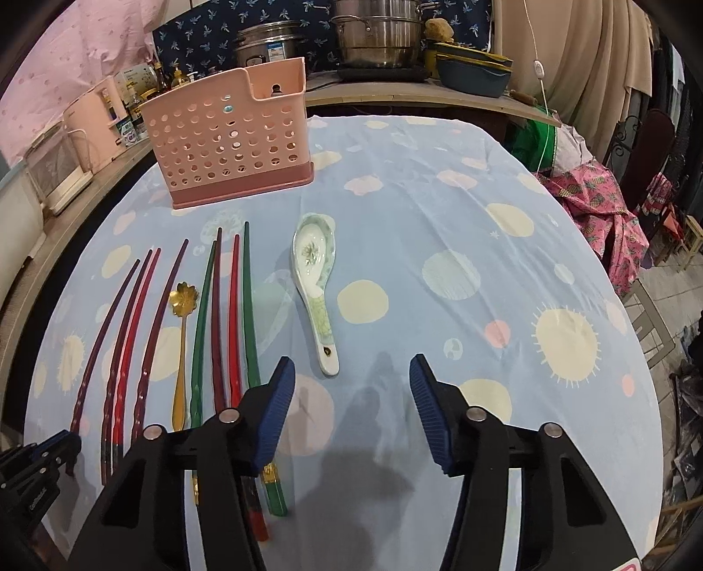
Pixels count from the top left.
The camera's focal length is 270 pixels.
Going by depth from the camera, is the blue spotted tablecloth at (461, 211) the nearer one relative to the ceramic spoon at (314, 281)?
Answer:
no
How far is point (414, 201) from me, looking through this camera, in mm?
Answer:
249
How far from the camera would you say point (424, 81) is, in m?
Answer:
0.619
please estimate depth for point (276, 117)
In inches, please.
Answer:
8.6
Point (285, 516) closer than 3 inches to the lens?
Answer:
no
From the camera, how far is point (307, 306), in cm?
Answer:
18.0
